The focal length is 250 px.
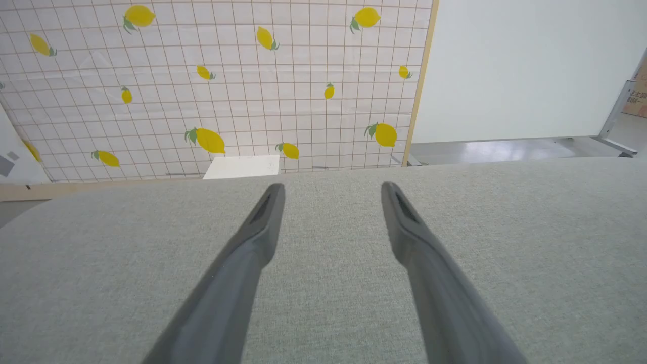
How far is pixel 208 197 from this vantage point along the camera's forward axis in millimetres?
310

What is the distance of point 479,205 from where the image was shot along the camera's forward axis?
0.28 meters

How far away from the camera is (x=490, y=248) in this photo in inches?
8.85

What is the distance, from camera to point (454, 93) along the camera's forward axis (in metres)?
1.00

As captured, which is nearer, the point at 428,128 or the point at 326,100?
the point at 326,100

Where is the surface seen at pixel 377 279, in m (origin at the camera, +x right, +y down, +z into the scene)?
(0.045, 0.086, 0.202)

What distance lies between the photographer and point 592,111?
1139 millimetres

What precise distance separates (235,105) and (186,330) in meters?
0.79

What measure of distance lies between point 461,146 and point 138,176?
1.33m

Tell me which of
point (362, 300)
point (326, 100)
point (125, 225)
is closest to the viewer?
point (362, 300)

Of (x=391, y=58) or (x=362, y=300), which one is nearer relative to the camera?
(x=362, y=300)

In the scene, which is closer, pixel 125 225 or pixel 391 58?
pixel 125 225

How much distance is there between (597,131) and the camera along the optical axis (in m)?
1.21

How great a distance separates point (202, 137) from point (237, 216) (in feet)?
2.06

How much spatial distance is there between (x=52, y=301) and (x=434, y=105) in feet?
3.77

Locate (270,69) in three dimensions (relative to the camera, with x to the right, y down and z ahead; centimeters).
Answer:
(-14.7, -30.3, 71.8)

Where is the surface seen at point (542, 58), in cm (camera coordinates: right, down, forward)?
(89.7, -47.0, 96.7)

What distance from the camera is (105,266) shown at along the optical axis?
0.718 ft

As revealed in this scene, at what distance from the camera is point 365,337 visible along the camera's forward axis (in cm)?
16.5

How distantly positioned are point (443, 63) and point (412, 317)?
1.00m

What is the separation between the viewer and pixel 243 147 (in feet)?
2.75

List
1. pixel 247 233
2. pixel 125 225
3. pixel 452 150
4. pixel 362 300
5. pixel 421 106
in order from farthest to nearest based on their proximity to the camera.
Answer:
pixel 452 150 → pixel 421 106 → pixel 125 225 → pixel 362 300 → pixel 247 233

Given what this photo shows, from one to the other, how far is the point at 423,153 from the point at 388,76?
503mm
